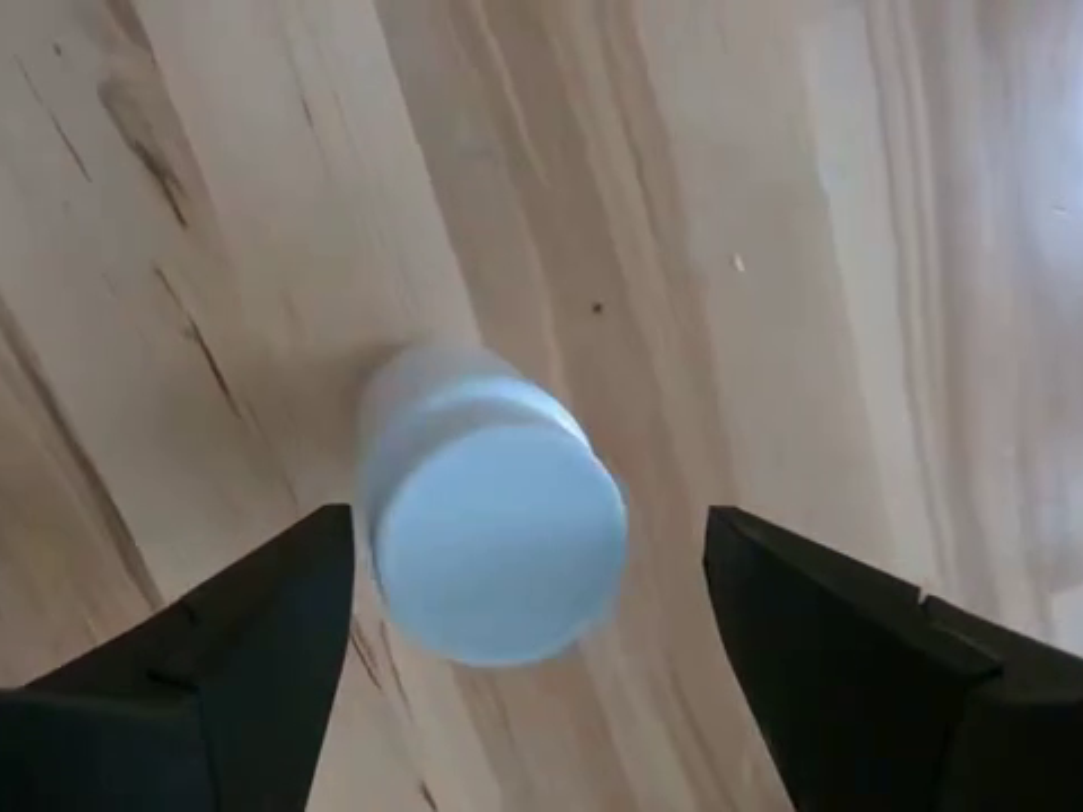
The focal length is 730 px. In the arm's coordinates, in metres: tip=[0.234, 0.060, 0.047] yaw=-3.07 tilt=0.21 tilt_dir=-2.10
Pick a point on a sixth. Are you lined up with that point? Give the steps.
Sixth: at (486, 524)
Spot straight below the gripper: (540, 531)
Offset right in the image ≈ -0.010 m
Offset up in the image ≈ 0.005 m
Image right, in the arm's axes = (cos(yaw), sin(yaw)) = (cos(-3.07), sin(-3.07)) = (-0.997, -0.072)
Image up, in the arm's axes = (-sin(yaw), cos(yaw)) = (0.072, -0.997)
Move = offset right · image right + offset up · image up = -0.010 · (-0.997, -0.072) + 0.005 · (0.072, -0.997) = (0.010, -0.004) m
Target = tip + move = (0.234, 0.060) + (0.010, -0.004) = (0.244, 0.056) m
Length of the move = √(0.010² + (-0.004)²) = 0.011 m
Lined up (within 0.02 m)? 0.011 < 0.02, so yes
